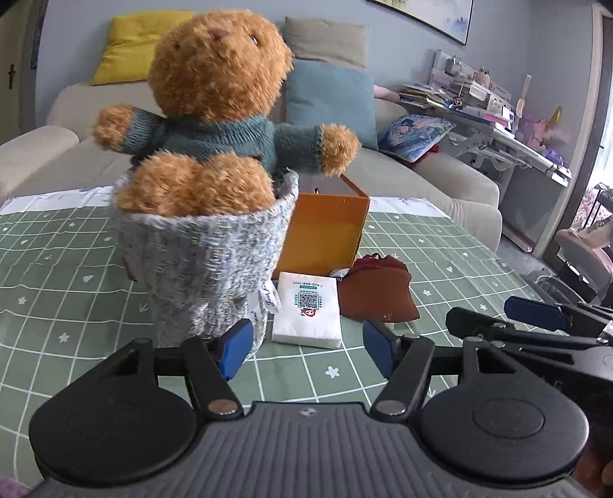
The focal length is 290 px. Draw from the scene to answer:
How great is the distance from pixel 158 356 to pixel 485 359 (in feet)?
0.345

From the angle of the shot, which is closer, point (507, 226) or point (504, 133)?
point (504, 133)

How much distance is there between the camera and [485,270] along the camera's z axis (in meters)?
0.485

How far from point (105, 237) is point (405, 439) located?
0.460 meters

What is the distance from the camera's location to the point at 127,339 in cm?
23.4

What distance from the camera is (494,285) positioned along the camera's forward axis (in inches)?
17.48

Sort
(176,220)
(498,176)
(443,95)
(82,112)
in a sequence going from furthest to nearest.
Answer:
(498,176)
(443,95)
(82,112)
(176,220)

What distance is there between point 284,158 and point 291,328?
16.2 cm

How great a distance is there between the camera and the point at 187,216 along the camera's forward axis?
138mm

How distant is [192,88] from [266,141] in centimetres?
6.8

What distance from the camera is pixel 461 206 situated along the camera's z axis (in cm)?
90.9

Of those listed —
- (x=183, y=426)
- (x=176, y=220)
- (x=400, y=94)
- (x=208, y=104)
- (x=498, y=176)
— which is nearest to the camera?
(x=183, y=426)

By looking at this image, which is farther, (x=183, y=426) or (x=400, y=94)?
(x=400, y=94)

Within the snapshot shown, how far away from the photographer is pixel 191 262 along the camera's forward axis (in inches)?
5.86

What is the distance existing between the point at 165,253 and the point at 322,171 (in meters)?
0.134

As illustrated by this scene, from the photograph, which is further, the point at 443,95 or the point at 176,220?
the point at 443,95

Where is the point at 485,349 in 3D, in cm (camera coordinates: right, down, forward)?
(5.8, 3.1, 7.6)

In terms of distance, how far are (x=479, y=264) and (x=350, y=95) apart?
98.5 centimetres

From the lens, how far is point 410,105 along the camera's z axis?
4.550 feet

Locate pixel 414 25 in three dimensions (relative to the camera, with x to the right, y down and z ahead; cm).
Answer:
(64.0, -137.7, 120.7)

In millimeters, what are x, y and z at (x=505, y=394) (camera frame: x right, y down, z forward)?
(50, 35, 53)

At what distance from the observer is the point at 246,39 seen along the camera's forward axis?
0.487 feet

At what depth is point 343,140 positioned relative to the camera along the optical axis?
0.678ft
